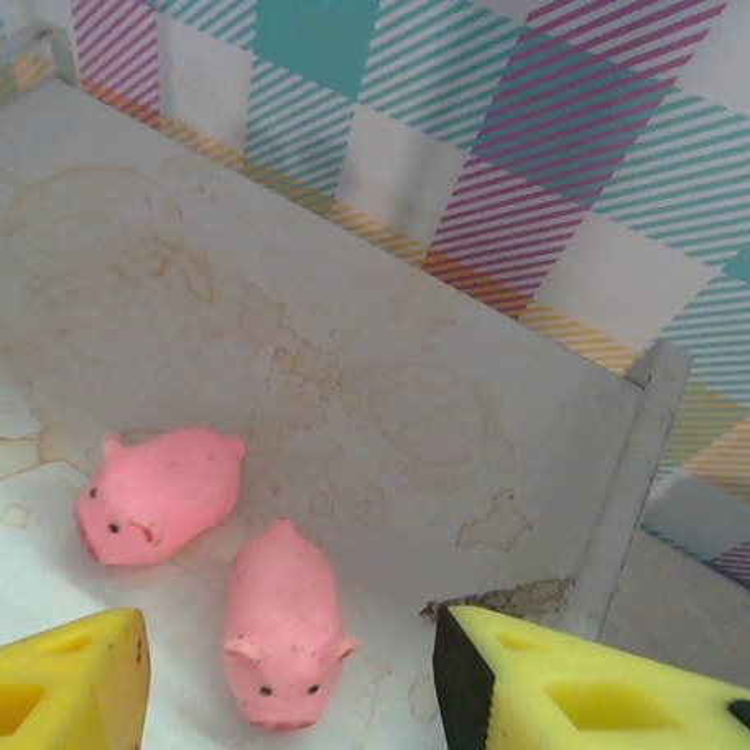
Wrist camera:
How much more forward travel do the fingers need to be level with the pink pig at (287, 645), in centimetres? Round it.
approximately 4 cm
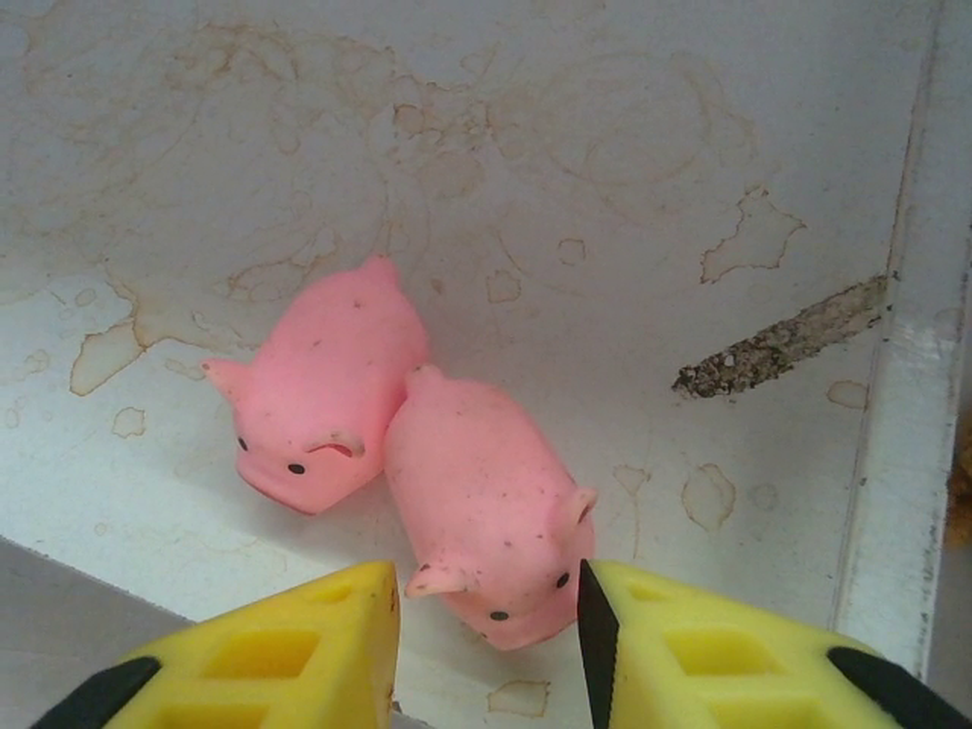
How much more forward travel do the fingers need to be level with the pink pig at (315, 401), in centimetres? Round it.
approximately 2 cm
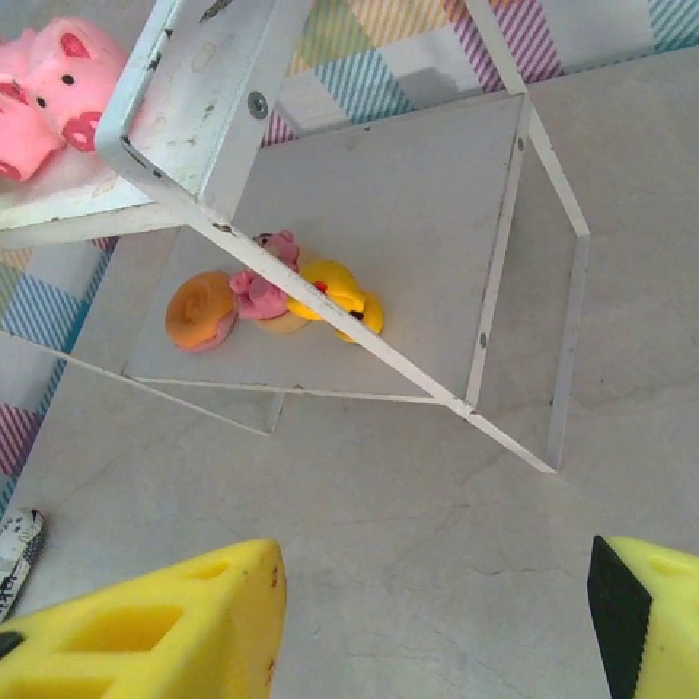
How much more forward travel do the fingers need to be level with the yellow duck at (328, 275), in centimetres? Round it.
approximately 21 cm
